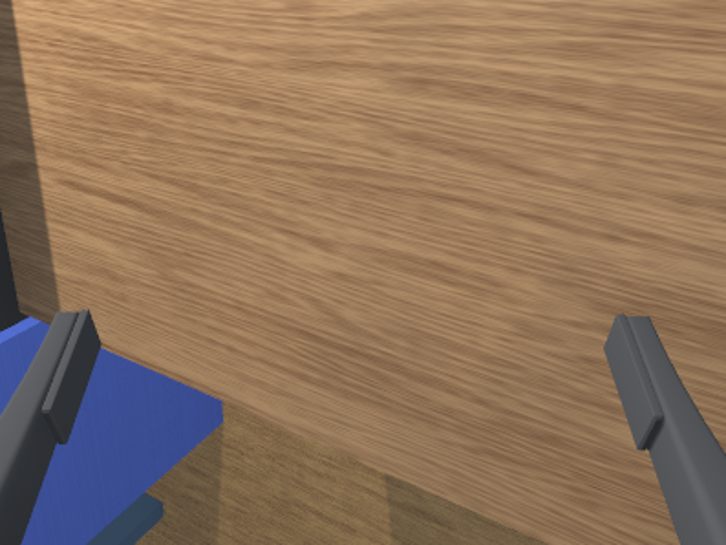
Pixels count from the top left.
Counting only the direction the gripper points, the spot at pixel x=245, y=306 is ahead of the jaw tips by 29.1 centimeters.
The spot at pixel x=240, y=288 lies roughly 43.5 centimeters from the fingertips.
To bring the tool in line with the spot at pixel x=245, y=306, nudge it left.
